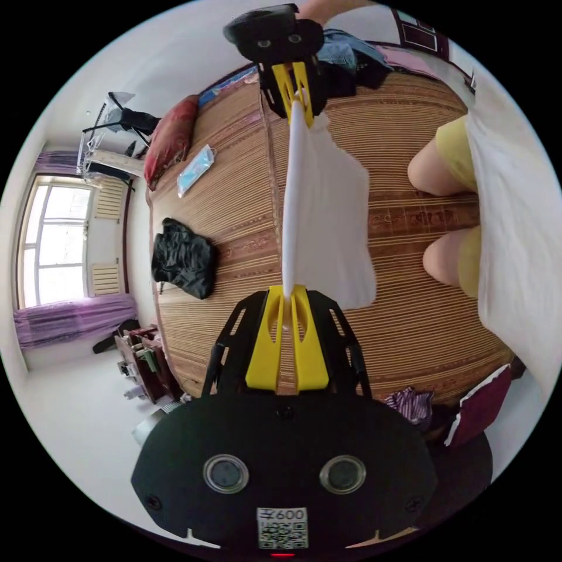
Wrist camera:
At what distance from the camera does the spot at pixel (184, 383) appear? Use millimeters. 1075 mm
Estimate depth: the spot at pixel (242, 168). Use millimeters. 628 mm
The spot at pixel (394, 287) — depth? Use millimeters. 488 mm
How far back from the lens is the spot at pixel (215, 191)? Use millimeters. 702 mm
